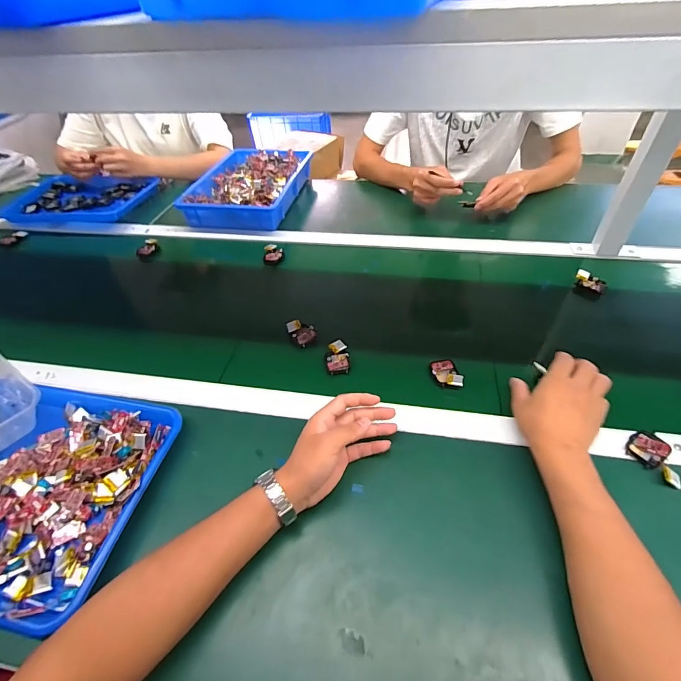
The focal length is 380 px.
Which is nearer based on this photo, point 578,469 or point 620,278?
point 578,469

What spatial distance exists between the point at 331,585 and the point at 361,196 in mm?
827

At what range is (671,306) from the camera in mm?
684

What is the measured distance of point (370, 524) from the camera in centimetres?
42.4

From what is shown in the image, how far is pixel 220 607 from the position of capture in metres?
0.366

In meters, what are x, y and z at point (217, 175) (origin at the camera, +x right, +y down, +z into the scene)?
(-0.315, -0.423, 0.969)

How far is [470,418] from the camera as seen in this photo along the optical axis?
502mm

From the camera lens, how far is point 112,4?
0.978ft

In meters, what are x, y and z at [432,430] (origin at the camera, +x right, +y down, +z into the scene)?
(0.120, 0.116, 0.490)

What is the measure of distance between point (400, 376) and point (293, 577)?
0.293m

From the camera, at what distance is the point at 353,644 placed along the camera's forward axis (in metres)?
0.350

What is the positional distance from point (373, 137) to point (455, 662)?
3.377 feet

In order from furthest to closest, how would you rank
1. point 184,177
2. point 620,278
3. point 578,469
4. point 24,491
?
point 184,177
point 620,278
point 24,491
point 578,469

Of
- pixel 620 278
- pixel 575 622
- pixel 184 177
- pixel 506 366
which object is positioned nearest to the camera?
pixel 575 622

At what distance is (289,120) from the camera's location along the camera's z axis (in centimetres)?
250.2

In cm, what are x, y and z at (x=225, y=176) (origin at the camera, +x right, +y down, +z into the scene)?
(-29.6, -42.2, 97.1)

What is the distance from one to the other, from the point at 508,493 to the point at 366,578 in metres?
0.182

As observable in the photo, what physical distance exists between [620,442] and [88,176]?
51.01 inches

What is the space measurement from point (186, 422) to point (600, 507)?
0.474 m

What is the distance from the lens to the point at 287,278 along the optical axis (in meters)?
0.753

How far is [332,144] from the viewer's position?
7.687 ft

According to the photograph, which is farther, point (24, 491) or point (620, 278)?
point (620, 278)

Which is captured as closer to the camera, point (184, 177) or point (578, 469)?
point (578, 469)
